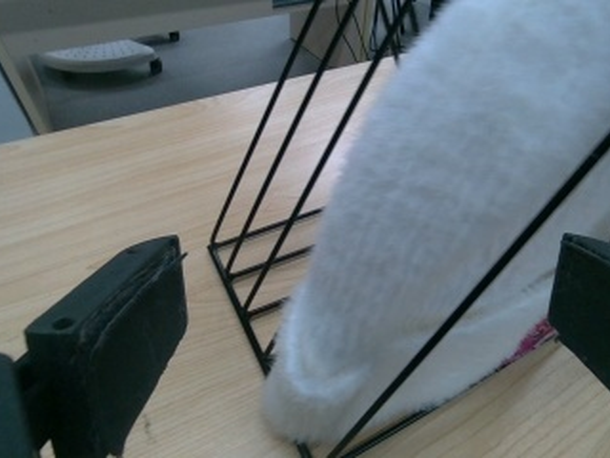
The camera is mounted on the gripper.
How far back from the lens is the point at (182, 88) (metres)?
About 1.66 meters.
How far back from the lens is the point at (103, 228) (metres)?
About 0.30 meters.
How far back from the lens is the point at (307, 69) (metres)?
About 1.79 meters.
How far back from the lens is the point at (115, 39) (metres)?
About 1.20 meters.
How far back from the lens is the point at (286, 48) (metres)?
About 1.95 meters.
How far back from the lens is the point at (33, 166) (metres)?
About 0.35 meters.
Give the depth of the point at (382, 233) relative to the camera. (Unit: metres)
About 0.13 meters.
